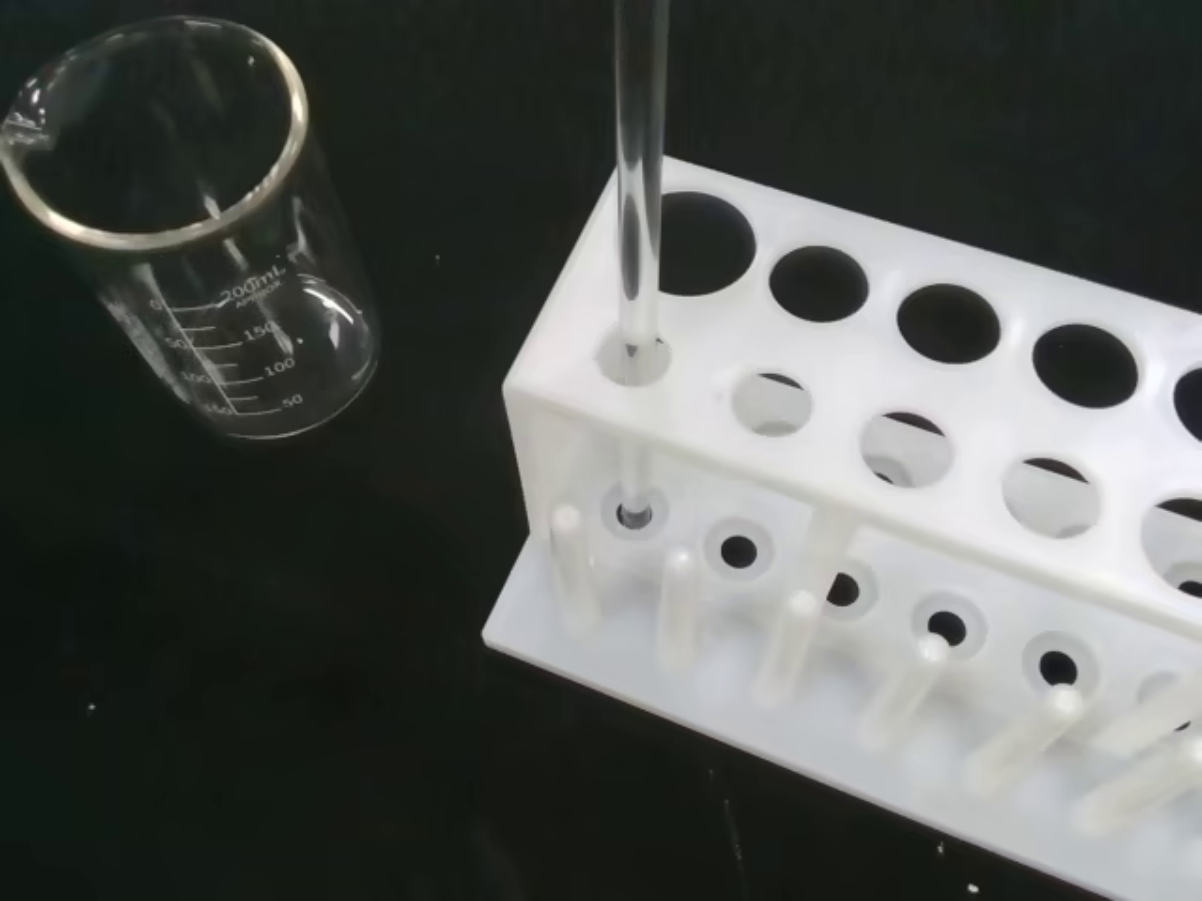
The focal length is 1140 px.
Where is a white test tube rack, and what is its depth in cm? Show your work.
Location: (990, 680)
Edges: (811, 777), (970, 249)
Span in the image = √((970 − 811)² + (777 − 249)²) = 551 px
Real span ≈ 13.2 cm
Depth = focal length × real span / span in the image = 1140 × 13.2 / 551 = 27.3 cm
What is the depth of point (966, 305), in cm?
25.5
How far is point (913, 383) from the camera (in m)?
0.24
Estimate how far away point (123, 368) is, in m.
0.34
